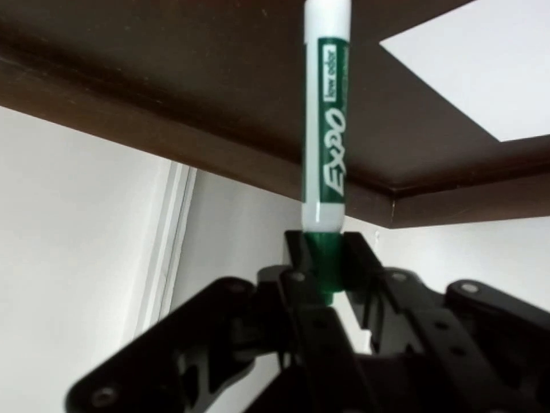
<question>Can you see whether the spot at (87, 357) or the spot at (245, 283) is farther from the camera?</question>
<answer>the spot at (87, 357)</answer>
<question>Now determine: the spot at (310, 264) or the spot at (46, 180), which is farther from the camera?</question>
<answer>the spot at (46, 180)</answer>
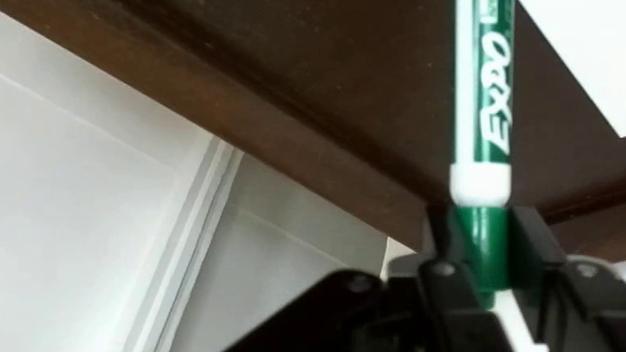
<question>Can you see whether the spot at (64, 184) or the spot at (287, 71) is farther from the camera?</question>
<answer>the spot at (64, 184)</answer>
<question>Now determine: the spot at (569, 303) or the spot at (94, 59), which is farther from the camera?</question>
<answer>the spot at (94, 59)</answer>
